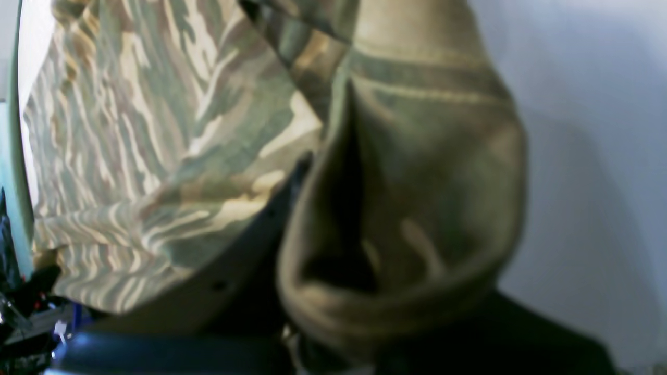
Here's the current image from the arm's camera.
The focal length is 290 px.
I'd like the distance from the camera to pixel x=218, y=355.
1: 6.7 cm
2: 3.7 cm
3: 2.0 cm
2: 3.7 cm
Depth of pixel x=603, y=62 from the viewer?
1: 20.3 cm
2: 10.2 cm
2: 10.2 cm
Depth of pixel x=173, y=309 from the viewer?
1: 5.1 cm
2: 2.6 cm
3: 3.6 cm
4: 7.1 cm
1: 5.1 cm
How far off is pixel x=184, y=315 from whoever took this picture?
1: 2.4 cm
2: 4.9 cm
2: 4.9 cm
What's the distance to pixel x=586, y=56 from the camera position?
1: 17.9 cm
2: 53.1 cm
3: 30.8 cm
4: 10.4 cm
4: 10.4 cm
